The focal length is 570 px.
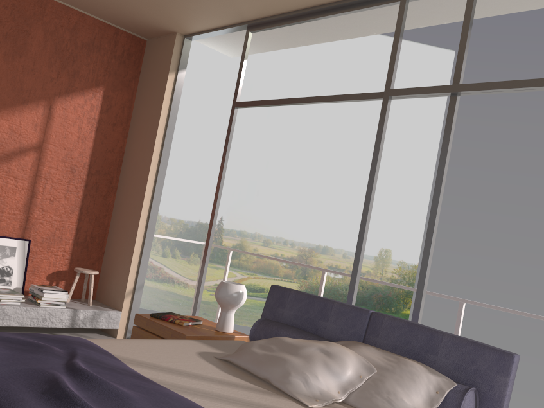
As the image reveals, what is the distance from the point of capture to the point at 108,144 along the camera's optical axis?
6.09 m

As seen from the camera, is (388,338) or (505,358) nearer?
(505,358)

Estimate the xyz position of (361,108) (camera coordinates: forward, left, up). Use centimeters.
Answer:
(2335, -366, 392)

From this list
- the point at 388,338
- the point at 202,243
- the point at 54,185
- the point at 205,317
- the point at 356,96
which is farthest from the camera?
the point at 205,317

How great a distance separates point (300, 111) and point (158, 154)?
1775cm

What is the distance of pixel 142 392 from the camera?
2.16m

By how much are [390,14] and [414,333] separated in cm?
264

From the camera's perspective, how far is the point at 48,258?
18.8 feet

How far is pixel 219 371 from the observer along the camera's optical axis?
280 centimetres

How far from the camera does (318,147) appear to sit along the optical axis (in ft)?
75.9

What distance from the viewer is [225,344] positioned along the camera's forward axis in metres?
3.49

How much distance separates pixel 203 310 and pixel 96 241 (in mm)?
16847

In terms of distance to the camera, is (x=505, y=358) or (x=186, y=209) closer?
(x=505, y=358)

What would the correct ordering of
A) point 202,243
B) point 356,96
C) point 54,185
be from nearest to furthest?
1. point 356,96
2. point 54,185
3. point 202,243

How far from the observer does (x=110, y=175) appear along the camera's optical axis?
6.13 metres

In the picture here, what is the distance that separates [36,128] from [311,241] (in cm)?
1792

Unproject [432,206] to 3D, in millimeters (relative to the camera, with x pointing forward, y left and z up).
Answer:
(3582, -1014, -16)

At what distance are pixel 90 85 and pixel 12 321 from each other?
2457 millimetres

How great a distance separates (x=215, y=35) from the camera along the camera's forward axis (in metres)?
5.65

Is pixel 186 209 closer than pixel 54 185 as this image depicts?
No

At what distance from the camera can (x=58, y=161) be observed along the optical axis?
5736mm

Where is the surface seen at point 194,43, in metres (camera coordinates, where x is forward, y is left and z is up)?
(22.94, 3.08, 6.41)

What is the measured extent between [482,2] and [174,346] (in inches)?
123
